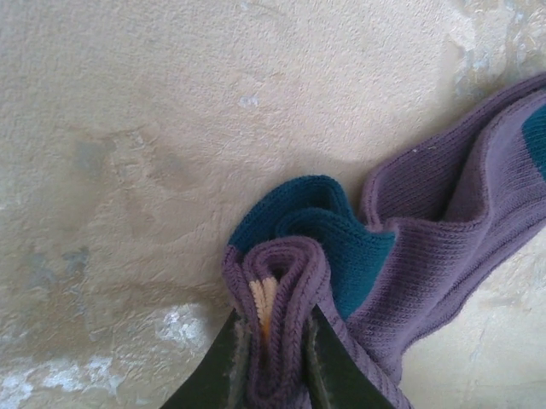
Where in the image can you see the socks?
(426, 213)

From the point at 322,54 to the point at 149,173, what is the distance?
0.202 ft

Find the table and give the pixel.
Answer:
(128, 129)

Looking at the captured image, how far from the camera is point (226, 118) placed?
93 millimetres

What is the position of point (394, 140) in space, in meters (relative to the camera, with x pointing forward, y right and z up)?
(0.119, 0.045, 0.022)

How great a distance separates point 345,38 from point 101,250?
94 mm

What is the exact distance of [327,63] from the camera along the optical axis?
101mm

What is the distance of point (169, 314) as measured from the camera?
0.332 feet

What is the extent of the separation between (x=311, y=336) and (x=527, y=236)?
0.392 ft

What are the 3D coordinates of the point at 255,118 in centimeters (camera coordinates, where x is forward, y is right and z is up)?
(9.6, -0.4, 2.4)

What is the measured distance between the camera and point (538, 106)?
12.2 centimetres

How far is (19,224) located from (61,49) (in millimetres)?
42

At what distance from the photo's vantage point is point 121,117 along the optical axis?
8.2cm

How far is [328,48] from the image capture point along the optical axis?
0.327ft

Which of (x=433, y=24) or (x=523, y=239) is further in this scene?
(x=523, y=239)

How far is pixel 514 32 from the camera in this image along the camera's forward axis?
0.426 ft

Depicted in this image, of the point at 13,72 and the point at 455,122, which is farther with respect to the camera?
the point at 455,122

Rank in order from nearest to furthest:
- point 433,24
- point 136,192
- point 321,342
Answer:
point 321,342, point 136,192, point 433,24

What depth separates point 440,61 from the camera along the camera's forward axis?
0.119m
